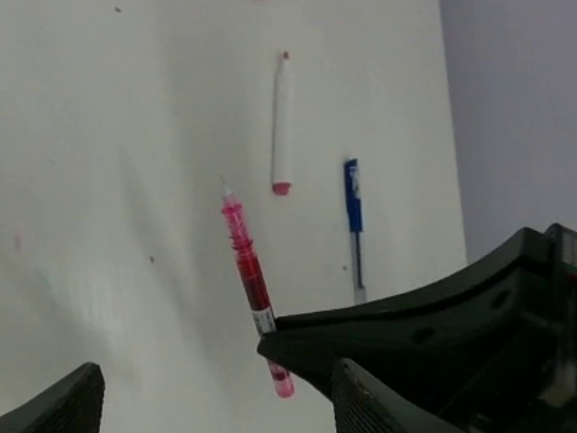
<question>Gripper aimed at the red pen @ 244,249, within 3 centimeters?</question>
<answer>no</answer>
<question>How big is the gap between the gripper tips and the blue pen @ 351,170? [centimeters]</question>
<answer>38.2 centimeters</answer>
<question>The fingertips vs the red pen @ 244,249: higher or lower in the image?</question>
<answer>lower</answer>
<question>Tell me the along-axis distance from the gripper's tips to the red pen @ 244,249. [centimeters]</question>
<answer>8.7 centimeters</answer>
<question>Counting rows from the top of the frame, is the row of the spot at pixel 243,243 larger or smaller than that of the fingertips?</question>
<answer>smaller</answer>
